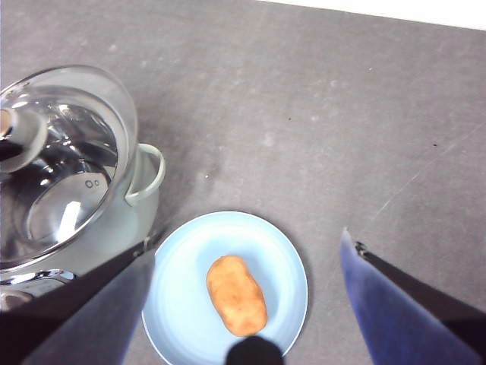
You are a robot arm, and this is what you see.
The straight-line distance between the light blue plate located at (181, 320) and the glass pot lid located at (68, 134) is 28 centimetres.
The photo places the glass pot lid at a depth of 45 centimetres.
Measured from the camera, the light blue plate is 42 centimetres away.
